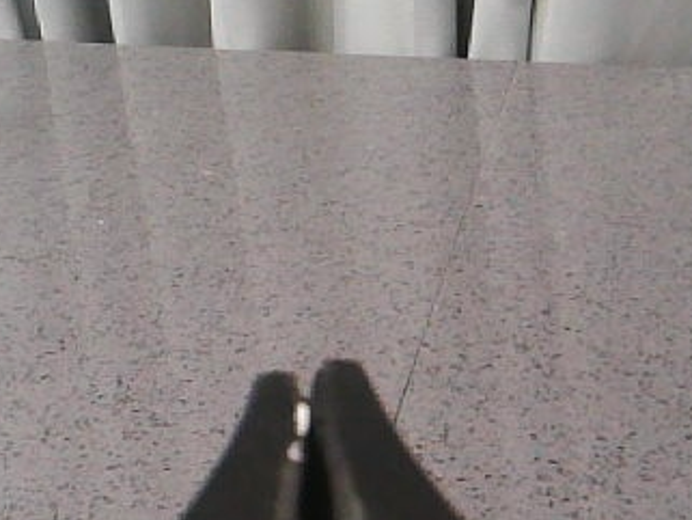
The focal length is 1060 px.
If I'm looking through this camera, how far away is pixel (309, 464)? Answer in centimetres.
9.3 cm
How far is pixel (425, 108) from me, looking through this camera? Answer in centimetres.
67.6 cm
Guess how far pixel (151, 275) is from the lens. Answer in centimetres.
52.4 cm
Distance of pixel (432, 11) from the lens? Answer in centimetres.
74.6 cm
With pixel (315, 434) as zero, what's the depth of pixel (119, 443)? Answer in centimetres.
32.3 cm
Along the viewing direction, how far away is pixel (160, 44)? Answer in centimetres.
84.4 cm
